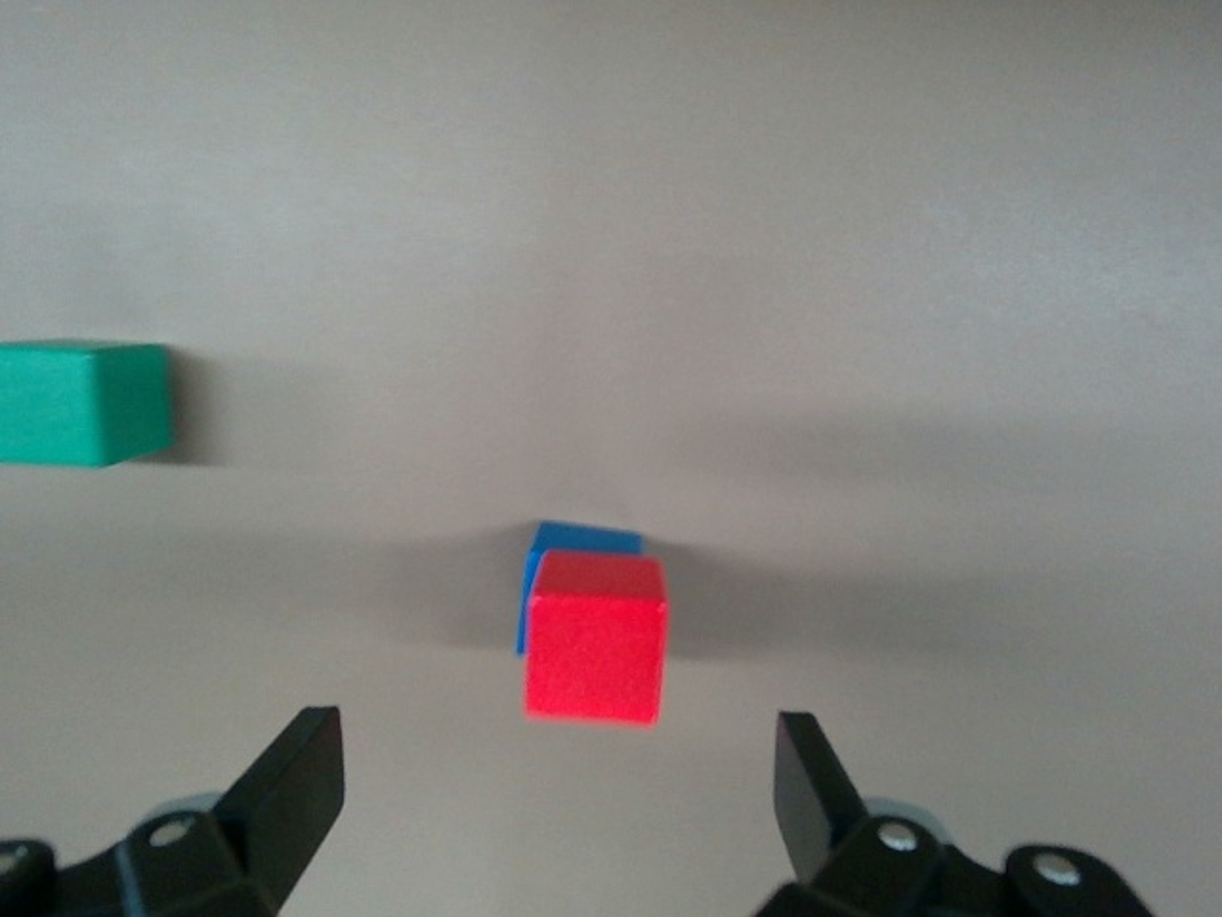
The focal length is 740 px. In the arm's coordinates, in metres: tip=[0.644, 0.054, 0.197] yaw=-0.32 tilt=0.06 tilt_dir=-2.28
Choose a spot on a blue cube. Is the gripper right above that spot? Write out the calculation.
Blue cube: at (583, 543)
Going straight down, the gripper lands at: (598, 516)
Offset right in the image ≈ -0.006 m
Offset up in the image ≈ -0.009 m
Image right, in the arm's axes = (cos(yaw), sin(yaw)) = (cos(-0.32), sin(-0.32)) = (0.949, -0.315)
Image up, in the arm's axes = (-sin(yaw), cos(yaw)) = (0.315, 0.949)
Move = offset right · image right + offset up · image up = -0.006 · (0.949, -0.315) + (-0.009) · (0.315, 0.949) = (-0.009, -0.007) m
Goal = tip + move = (0.644, 0.054) + (-0.009, -0.007) = (0.635, 0.047) m
Distance to move = √((-0.009)² + (-0.007)²) = 0.011 m
Lined up (within 0.02 m)? 0.011 < 0.02, so yes
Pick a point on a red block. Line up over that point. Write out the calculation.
Red block: at (594, 637)
Going straight down, the gripper lands at: (598, 516)
Offset right in the image ≈ 0.002 m
Offset up in the image ≈ -0.022 m
Image right, in the arm's axes = (cos(yaw), sin(yaw)) = (cos(-0.32), sin(-0.32)) = (0.949, -0.315)
Image up, in the arm's axes = (-sin(yaw), cos(yaw)) = (0.315, 0.949)
Move = offset right · image right + offset up · image up = 0.002 · (0.949, -0.315) + (-0.022) · (0.315, 0.949) = (-0.005, -0.022) m
Goal = tip + move = (0.644, 0.054) + (-0.005, -0.022) = (0.639, 0.032) m
Distance to move = √((-0.005)² + (-0.022)²) = 0.023 m
Lined up before moving (within 0.02 m)? 0.023 ≥ 0.02, so no
